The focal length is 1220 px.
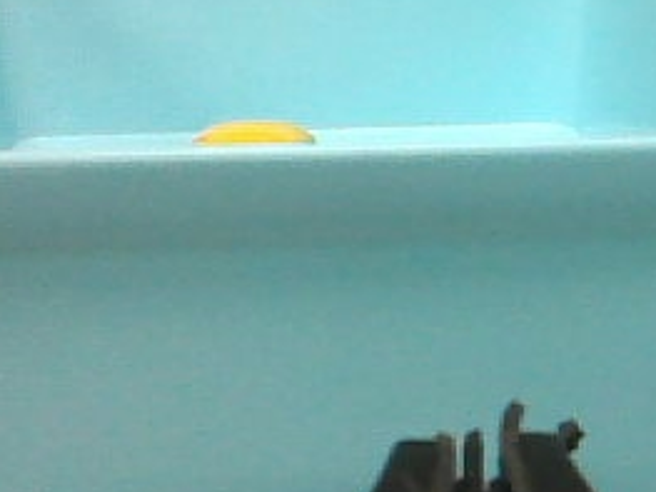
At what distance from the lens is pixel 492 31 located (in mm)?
473

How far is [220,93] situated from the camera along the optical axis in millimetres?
489

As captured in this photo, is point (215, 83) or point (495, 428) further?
point (215, 83)

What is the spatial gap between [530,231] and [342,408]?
42 mm

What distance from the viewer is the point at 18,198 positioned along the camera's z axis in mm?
176

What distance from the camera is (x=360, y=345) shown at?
18.6 centimetres

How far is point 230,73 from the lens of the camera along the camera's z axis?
1.592ft

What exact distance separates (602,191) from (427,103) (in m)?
0.318

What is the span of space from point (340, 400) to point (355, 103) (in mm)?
307

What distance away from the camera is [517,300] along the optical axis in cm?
18.1

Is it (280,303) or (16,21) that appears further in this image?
(16,21)

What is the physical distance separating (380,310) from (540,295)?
0.95 inches

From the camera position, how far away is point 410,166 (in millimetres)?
171

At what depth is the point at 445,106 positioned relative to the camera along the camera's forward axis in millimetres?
486

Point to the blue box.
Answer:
(275, 410)

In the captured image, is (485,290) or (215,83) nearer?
(485,290)

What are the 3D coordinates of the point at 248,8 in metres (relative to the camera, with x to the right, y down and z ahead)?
(-0.030, -0.091, 0.475)

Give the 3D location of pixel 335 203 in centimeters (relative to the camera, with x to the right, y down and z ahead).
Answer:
(0.1, -0.6, 17.4)
